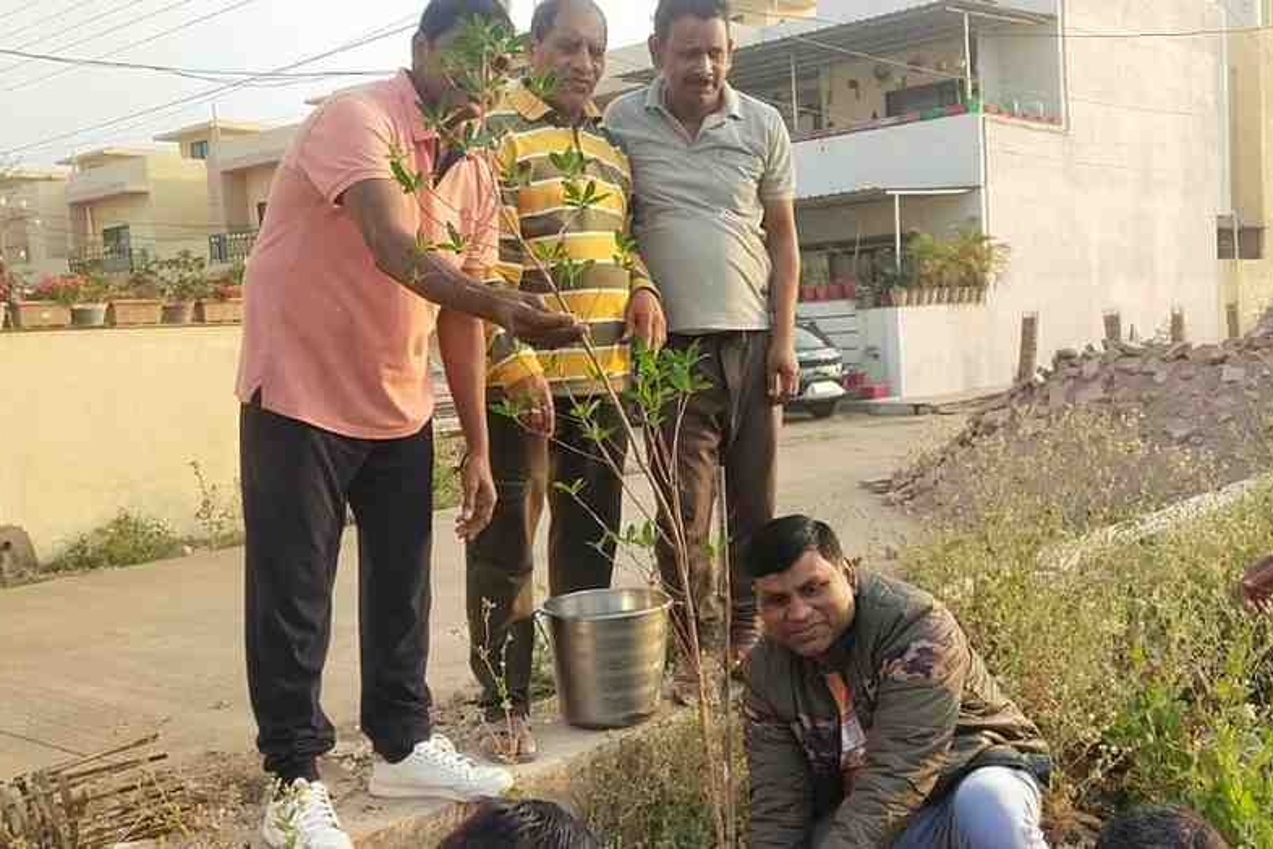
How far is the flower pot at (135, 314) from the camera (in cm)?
793.4
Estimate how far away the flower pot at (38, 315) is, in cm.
748.8
